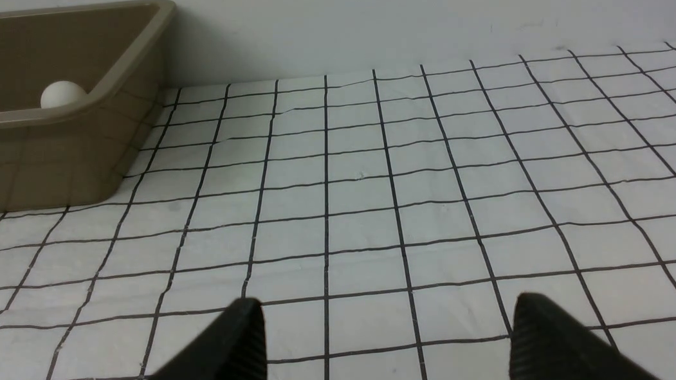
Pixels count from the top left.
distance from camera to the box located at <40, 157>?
40.3 centimetres

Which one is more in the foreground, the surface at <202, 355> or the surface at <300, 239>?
the surface at <202, 355>

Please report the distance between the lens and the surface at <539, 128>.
45.5 centimetres

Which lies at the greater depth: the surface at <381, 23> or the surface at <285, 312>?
the surface at <381, 23>

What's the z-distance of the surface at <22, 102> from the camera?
58.4 centimetres

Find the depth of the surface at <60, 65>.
56.5 centimetres

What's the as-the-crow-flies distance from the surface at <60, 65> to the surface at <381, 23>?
30.5 centimetres

